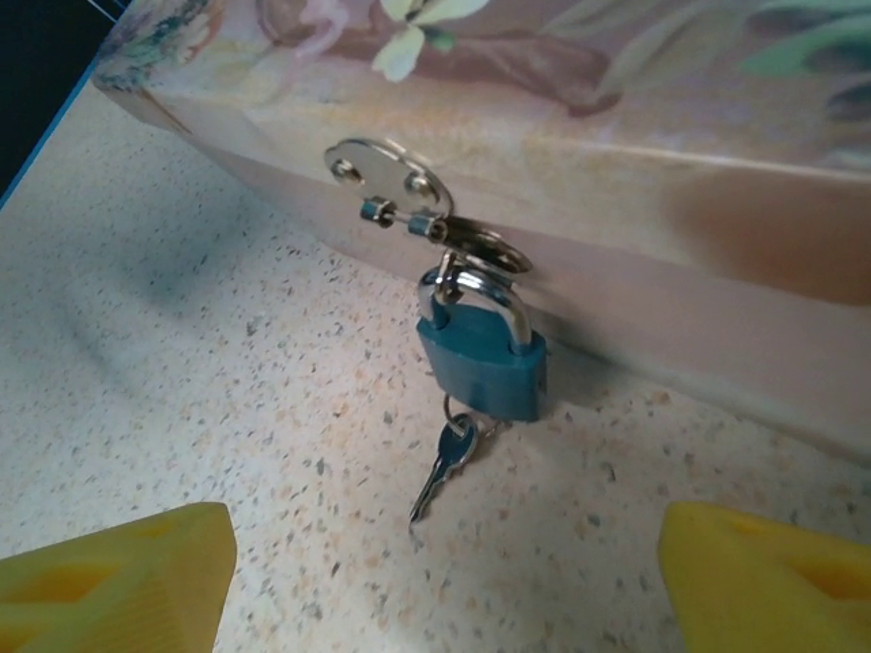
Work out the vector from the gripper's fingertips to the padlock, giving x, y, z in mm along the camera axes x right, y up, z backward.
(8, 30, -6)

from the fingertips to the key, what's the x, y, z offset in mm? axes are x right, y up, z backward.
(3, 5, -42)

